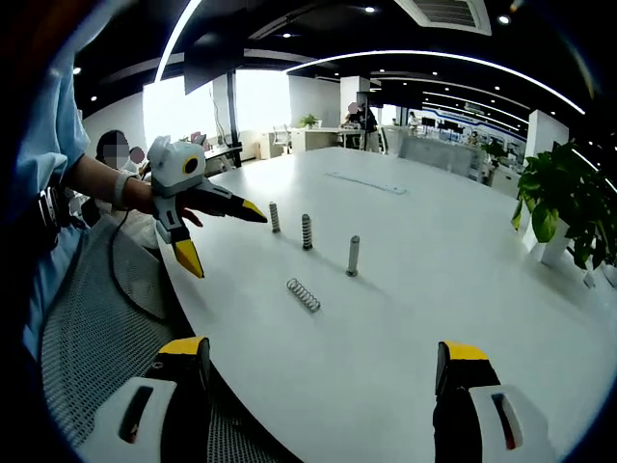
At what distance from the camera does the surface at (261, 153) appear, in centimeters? 438 cm
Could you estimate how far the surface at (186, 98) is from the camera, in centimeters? 264 cm
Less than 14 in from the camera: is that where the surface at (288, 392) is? yes
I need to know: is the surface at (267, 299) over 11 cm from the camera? yes
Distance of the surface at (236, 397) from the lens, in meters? 0.14 m
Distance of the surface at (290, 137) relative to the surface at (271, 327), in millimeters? 4424 mm
